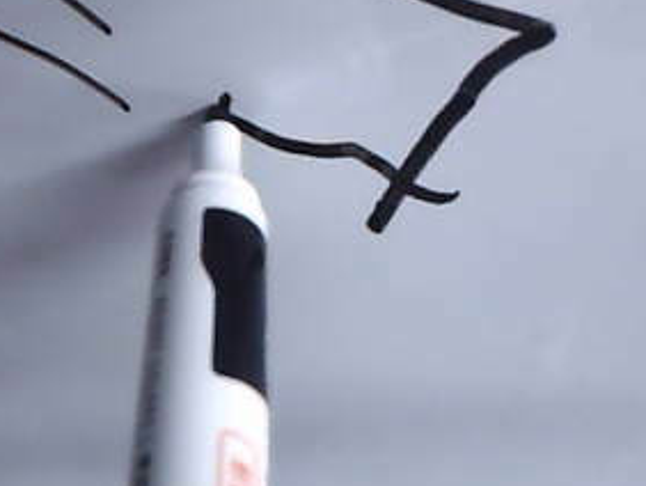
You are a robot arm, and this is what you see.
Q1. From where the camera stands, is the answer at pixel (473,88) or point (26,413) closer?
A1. The answer at pixel (473,88).

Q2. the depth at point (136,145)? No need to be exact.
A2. 0.17m.

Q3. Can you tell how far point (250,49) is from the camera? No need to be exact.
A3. 0.15m.

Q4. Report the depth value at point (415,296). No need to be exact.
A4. 0.17m.

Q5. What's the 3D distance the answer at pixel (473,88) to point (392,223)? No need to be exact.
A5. 0.03m.

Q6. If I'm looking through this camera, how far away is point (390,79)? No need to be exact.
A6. 0.15m.

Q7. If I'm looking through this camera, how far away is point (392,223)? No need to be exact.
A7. 0.16m.

